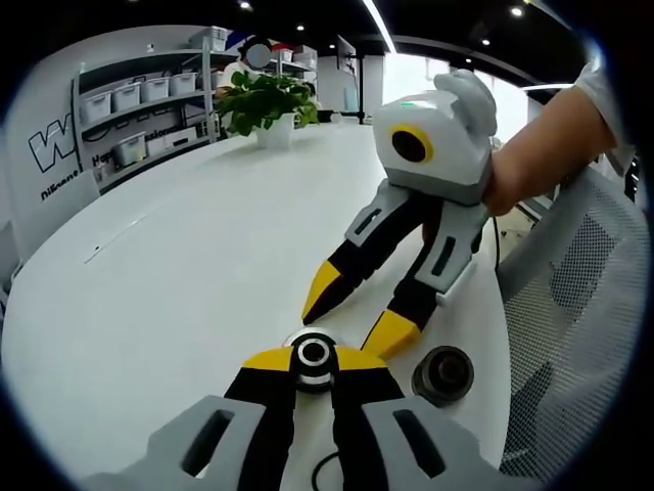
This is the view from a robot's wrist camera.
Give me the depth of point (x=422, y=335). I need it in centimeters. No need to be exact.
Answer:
15 centimeters
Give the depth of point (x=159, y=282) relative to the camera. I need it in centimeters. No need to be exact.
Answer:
19 centimeters
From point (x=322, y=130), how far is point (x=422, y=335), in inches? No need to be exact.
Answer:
48 inches
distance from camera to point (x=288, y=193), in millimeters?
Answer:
359 millimeters
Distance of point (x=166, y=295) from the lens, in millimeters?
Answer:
177 millimeters
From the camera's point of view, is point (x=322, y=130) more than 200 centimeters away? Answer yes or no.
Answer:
no
